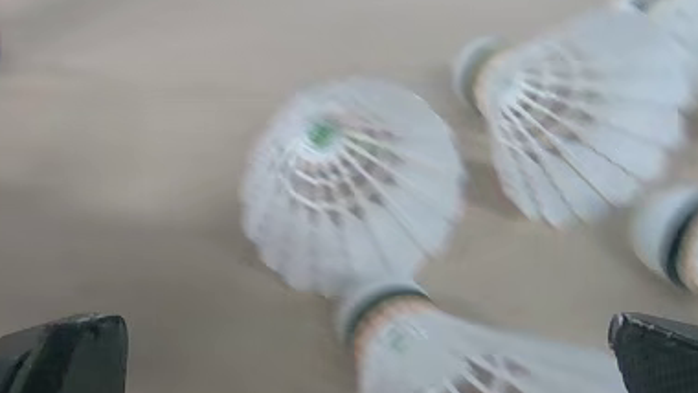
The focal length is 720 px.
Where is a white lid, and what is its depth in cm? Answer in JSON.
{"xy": [665, 212], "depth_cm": 20.6}
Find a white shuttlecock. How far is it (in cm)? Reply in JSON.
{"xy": [351, 193], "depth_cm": 22.9}
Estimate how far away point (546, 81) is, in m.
0.248
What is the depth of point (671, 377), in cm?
8.8
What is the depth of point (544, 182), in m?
0.232
